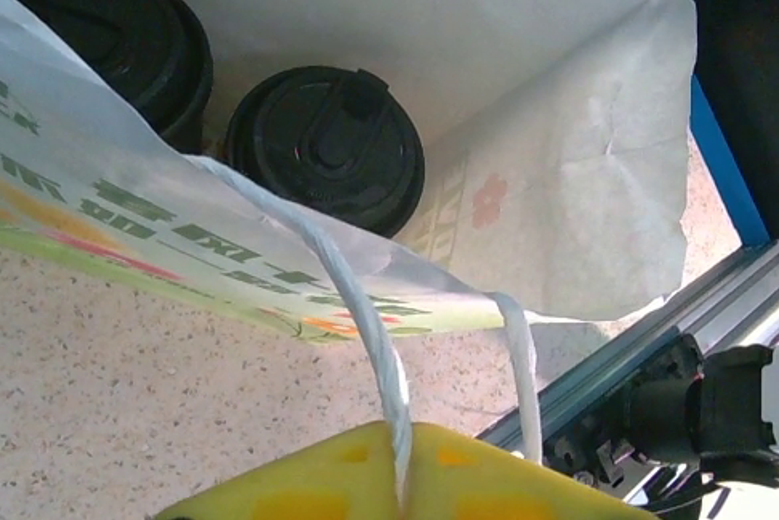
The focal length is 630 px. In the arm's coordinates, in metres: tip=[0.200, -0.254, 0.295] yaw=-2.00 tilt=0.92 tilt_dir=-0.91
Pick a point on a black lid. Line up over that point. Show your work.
Black lid: pixel (321, 135)
Where the gripper would land: (124, 433)
Error right in the image ≈ 0.041 m
Error up in the image ≈ 0.120 m
Image right, in the arm's axes = (cos(yaw), sin(yaw)) = (cos(-2.00), sin(-2.00)) = (-0.416, -0.909)
Image up, in the arm's axes = (-sin(yaw), cos(yaw)) = (0.909, -0.416)
Move = error right * image right + error up * image up = 0.041 * (-0.416, -0.909) + 0.120 * (0.909, -0.416) = (0.092, -0.087) m
Target = tip + move = (0.200, -0.254) + (0.092, -0.087) = (0.292, -0.341) m
Length of the move = sqrt(0.092^2 + (-0.087)^2) = 0.127 m
Lined up already (within 0.02 m)? 0.127 >= 0.02, so no
